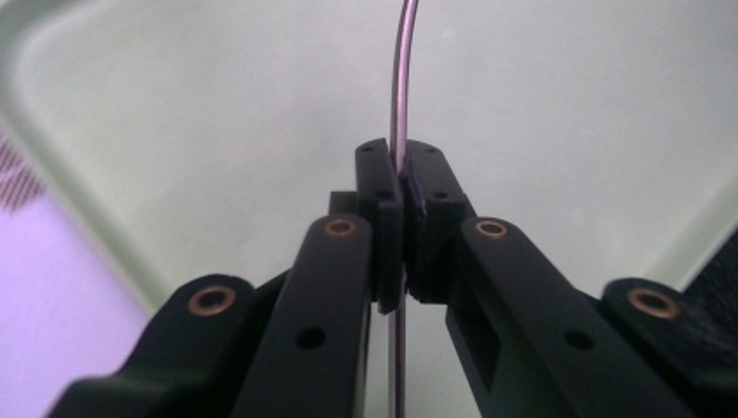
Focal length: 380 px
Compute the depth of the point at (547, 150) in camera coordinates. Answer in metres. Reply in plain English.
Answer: The point at (547, 150) lies at roughly 0.18 meters from the camera.
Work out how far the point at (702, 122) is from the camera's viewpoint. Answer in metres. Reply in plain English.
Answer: Seen from the camera, the point at (702, 122) lies at a depth of 0.20 meters.
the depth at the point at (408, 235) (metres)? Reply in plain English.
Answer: Measured from the camera, the point at (408, 235) is 0.09 meters away.
